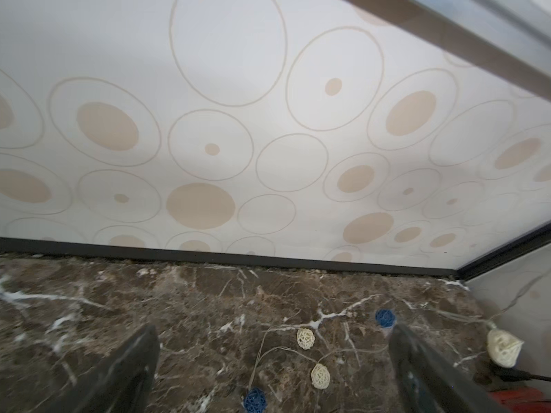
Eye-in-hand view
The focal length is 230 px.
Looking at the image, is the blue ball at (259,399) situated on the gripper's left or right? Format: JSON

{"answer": "left"}

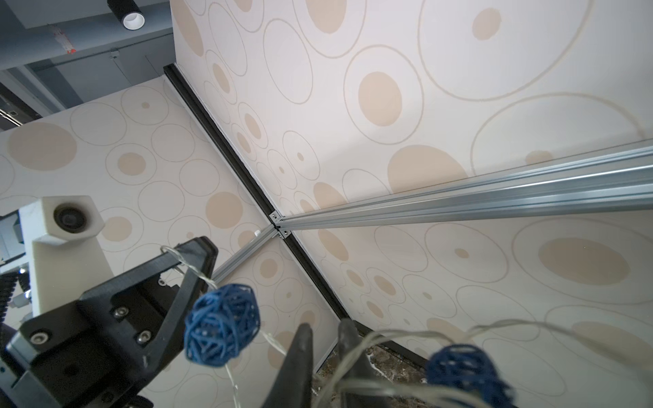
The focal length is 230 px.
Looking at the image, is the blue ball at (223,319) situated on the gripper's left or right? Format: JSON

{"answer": "left"}

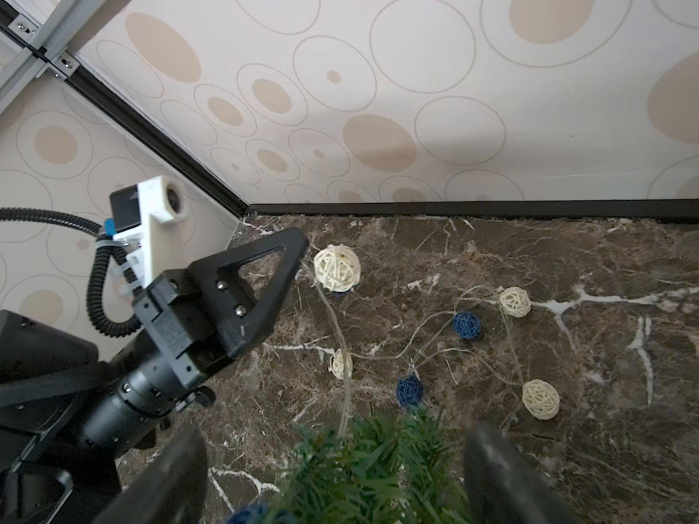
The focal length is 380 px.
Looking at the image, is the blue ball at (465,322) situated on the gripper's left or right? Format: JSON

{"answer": "right"}

